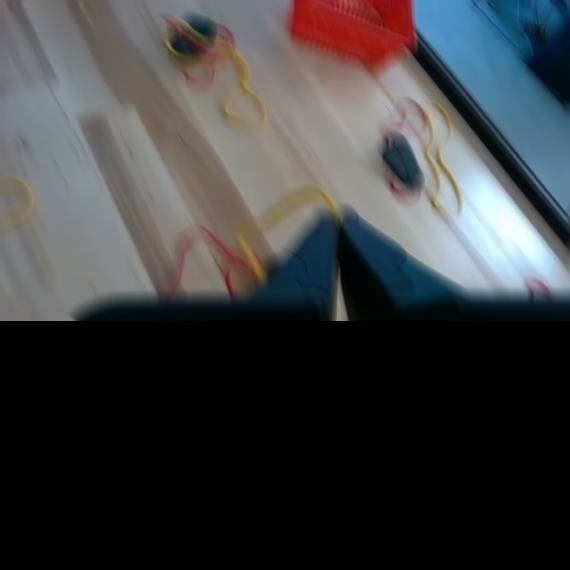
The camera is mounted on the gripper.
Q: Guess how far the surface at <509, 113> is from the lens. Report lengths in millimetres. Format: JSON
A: {"answer_mm": 2016}
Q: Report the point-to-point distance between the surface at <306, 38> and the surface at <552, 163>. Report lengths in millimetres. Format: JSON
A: {"answer_mm": 2216}
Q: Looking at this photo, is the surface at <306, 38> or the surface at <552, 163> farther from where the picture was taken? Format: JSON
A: {"answer": "surface at <552, 163>"}
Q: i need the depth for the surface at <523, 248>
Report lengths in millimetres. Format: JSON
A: {"answer_mm": 351}
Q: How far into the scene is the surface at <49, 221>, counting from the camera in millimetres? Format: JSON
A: {"answer_mm": 236}
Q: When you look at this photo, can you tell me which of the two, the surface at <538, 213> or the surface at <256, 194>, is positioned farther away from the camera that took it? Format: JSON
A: {"answer": "surface at <538, 213>"}
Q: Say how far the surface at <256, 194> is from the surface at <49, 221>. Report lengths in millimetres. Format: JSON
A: {"answer_mm": 148}
